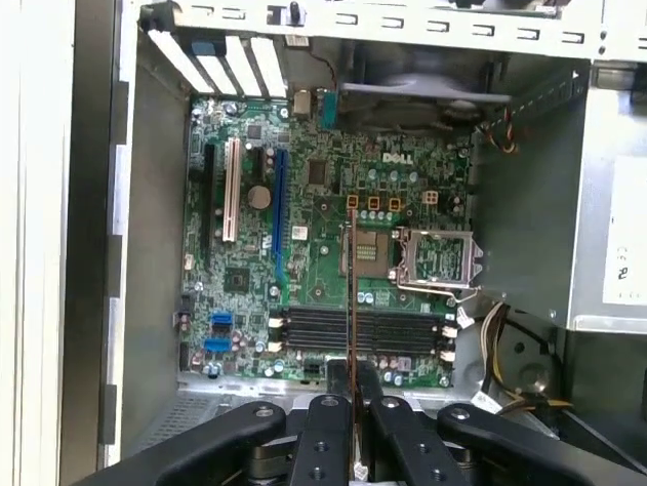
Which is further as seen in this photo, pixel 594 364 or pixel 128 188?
pixel 594 364

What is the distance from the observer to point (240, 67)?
282 mm

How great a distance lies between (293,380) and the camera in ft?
1.22

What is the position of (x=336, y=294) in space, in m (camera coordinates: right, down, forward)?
(0.012, 0.046, 0.359)

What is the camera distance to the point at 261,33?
19.6 centimetres

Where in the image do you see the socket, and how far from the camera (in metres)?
(435, 256), 0.359 metres

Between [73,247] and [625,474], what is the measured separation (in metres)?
0.22

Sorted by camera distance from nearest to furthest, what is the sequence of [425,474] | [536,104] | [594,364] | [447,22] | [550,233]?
[425,474]
[447,22]
[550,233]
[536,104]
[594,364]

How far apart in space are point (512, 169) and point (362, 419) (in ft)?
0.78

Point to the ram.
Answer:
[352,294]

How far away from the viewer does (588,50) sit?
0.641ft

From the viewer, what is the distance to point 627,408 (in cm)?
28.6

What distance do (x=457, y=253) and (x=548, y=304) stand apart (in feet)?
0.41

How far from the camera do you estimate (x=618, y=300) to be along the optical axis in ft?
0.71

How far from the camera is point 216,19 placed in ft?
0.63

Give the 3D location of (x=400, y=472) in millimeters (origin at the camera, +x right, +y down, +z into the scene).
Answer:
(16, 47, 83)

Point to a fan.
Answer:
(425, 83)

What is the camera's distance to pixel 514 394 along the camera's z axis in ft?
1.13

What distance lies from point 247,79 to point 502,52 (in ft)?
0.61

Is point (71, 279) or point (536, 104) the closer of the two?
point (71, 279)
